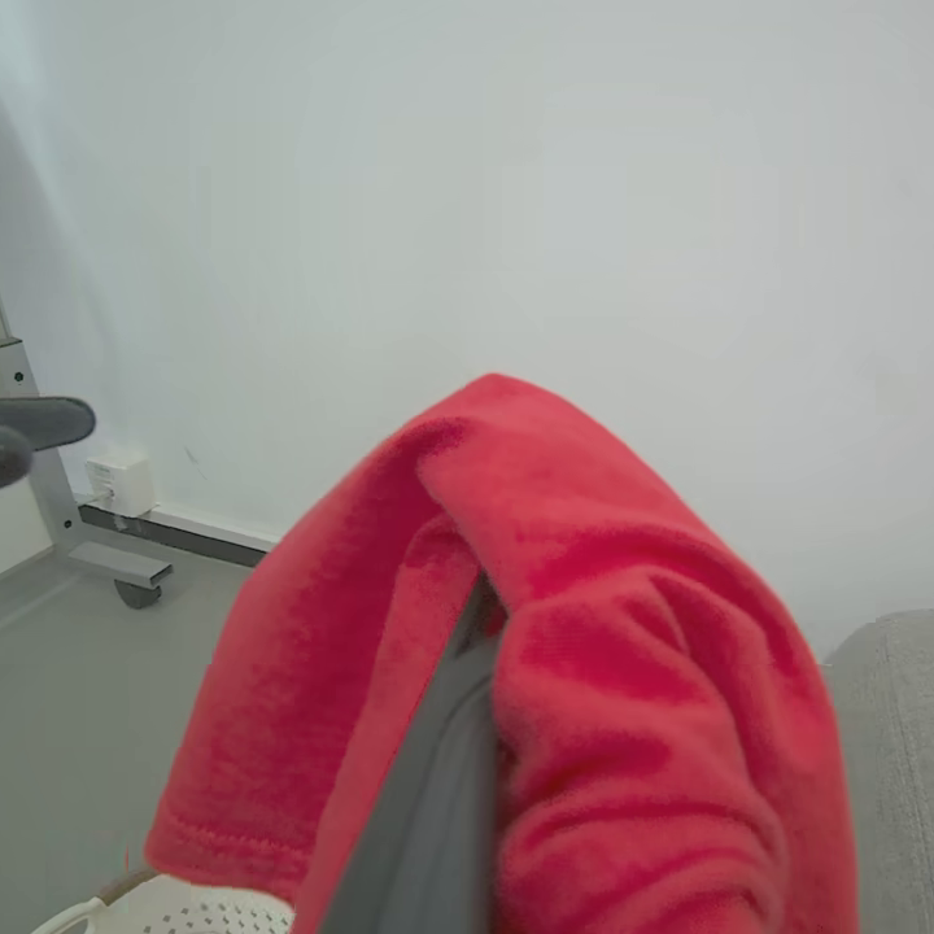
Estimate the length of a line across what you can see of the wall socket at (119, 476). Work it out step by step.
Real size ≈ 10.9 cm
Endpoints: (113, 449), (130, 518)
Apparent size = sqrt((130 - 113)^2 + (518 - 449)^2) = 71 px
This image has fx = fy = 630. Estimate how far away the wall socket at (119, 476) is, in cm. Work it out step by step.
Distance from the camera = focal length * real size / apparent size = 630 * 10.9 / 71 = 96.7 cm
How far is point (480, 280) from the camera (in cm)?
66.9
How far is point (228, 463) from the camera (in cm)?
91.7
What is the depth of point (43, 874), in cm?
57.2
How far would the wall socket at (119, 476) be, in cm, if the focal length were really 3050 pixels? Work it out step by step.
Distance from the camera = focal length * real size / apparent size = 3050 * 10.9 / 71 = 468.2 cm
